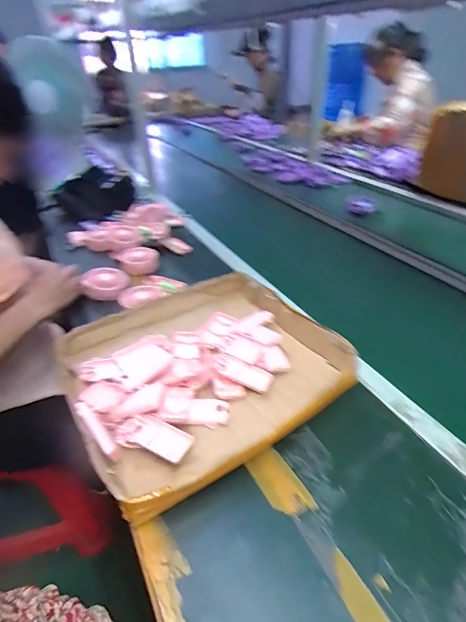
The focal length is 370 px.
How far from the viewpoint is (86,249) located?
113.1cm

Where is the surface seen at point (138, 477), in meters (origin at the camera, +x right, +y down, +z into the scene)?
(-0.127, 0.222, 0.493)

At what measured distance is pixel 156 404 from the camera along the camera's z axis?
0.542 meters

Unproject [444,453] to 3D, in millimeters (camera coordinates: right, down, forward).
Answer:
(289, 194, 504)

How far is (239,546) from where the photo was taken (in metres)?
0.422

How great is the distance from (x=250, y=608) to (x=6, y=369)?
656 millimetres

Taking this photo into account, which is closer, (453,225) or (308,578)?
(308,578)

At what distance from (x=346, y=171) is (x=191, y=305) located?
1.314 metres

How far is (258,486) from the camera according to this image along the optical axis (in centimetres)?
47.1

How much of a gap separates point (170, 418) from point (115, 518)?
2.735ft

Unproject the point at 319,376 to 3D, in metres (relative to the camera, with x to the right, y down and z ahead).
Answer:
(0.145, 0.110, 0.617)

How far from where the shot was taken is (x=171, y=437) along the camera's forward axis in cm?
50.7

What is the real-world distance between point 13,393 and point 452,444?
811 mm

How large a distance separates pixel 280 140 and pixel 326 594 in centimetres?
260.4

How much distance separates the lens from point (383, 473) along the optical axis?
0.483 metres

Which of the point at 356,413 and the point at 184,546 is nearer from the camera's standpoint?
the point at 184,546

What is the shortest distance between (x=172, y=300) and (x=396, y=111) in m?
1.720

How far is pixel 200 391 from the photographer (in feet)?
1.949

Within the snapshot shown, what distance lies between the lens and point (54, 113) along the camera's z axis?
4.734 feet

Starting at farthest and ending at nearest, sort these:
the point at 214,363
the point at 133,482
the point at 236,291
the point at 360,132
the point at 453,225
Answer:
the point at 360,132
the point at 453,225
the point at 236,291
the point at 214,363
the point at 133,482

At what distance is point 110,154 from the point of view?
2.447m

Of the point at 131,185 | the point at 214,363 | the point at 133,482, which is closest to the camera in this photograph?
the point at 133,482

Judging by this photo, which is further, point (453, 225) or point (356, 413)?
point (453, 225)
